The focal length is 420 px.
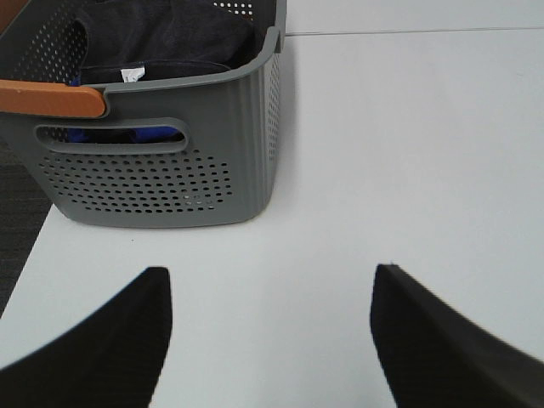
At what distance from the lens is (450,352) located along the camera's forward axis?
7.6 cm

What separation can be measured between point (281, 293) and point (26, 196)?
4.886 feet

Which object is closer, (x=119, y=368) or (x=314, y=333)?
(x=119, y=368)

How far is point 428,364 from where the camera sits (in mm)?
85

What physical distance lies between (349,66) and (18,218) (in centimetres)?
136.5

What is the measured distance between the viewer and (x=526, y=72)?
0.596 metres

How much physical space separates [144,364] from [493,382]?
7.2cm

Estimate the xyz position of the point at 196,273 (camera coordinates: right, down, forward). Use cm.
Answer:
(-7.2, 8.6, 41.0)

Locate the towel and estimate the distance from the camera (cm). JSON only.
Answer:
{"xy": [162, 38], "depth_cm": 51.4}

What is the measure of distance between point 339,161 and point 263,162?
14.0cm

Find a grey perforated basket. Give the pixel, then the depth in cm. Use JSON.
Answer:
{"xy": [171, 170], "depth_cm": 36.7}

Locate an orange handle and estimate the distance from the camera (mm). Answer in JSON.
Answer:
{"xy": [51, 97], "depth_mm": 294}

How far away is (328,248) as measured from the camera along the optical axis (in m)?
0.421

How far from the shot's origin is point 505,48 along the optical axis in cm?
63.8

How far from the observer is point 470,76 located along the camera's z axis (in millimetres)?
598

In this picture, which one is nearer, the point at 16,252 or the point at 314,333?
the point at 314,333

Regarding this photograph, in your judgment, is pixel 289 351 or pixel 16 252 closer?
pixel 289 351

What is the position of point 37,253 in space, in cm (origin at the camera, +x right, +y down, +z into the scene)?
(-23.8, 7.0, 43.3)

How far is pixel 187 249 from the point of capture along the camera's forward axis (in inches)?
16.87

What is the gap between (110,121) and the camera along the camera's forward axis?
0.317 metres
